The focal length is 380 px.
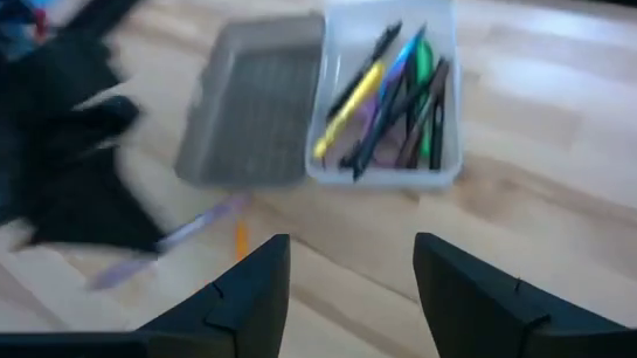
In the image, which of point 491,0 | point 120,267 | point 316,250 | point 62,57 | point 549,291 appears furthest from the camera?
point 491,0

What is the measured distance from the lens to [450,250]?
9.1 centimetres

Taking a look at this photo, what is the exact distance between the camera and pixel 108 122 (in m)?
0.28

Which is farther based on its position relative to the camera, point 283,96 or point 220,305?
point 283,96

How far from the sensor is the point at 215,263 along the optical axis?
356 mm

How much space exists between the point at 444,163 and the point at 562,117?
11.4 cm

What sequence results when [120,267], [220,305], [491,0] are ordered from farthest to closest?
[491,0] > [120,267] > [220,305]

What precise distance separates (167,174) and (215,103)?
0.324ft

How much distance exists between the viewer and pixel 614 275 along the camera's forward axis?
10.69 inches

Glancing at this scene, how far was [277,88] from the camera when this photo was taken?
0.44m

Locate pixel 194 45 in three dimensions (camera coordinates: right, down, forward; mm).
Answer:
(-166, -179, 516)

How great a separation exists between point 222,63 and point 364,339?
34.8 cm

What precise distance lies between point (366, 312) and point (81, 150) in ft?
0.78

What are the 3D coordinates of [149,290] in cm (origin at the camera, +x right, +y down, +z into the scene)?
(-16.1, 10.6, 35.9)

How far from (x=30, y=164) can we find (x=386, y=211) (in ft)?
0.84

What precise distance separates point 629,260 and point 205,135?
407 millimetres

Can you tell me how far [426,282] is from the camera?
0.315 ft

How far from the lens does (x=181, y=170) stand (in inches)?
16.42

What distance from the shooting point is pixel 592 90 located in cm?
34.3

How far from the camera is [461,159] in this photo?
1.021ft

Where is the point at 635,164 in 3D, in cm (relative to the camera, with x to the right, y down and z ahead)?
(25.9, -1.2, 30.4)

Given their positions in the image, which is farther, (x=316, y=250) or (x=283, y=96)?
(x=283, y=96)

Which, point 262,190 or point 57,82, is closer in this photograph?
point 57,82
